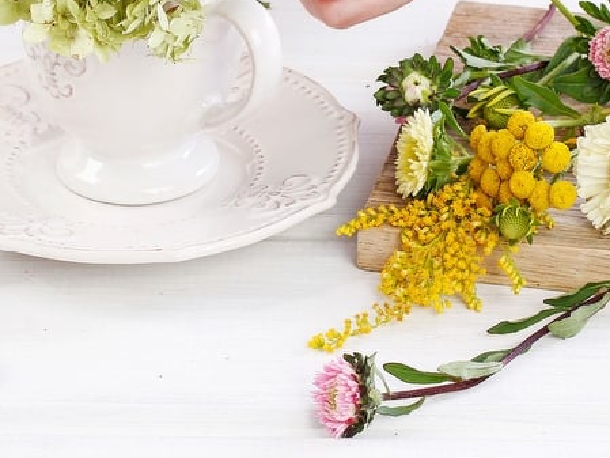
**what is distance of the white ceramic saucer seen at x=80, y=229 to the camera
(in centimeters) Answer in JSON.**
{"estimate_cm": 66.6}

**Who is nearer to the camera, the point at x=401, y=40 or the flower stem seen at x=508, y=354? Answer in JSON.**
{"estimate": "flower stem seen at x=508, y=354"}

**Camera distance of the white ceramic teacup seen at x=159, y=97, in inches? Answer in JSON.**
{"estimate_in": 26.2}

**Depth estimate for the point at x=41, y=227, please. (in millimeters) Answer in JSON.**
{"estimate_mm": 664}

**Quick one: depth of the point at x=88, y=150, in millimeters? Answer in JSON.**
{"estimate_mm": 700}

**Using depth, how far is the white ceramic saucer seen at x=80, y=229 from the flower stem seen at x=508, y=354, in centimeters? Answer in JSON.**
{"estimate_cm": 15.5}

